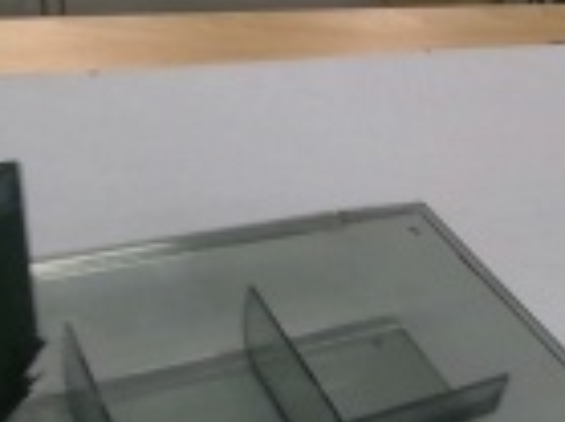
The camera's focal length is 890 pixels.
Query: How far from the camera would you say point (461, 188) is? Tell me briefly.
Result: Its depth is about 0.403 m.
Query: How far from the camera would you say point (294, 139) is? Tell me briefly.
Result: Its depth is about 0.412 m.
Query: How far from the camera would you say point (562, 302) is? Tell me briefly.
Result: Its depth is about 0.349 m.
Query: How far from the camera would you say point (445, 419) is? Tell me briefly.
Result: Its depth is about 0.275 m.
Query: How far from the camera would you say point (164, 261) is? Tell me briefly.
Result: Its depth is about 0.278 m.
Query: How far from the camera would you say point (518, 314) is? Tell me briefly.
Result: Its depth is about 0.259 m.
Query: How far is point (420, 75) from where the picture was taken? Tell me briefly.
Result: Approximately 0.494 m.
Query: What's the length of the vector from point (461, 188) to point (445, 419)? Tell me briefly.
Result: About 0.152 m apart.
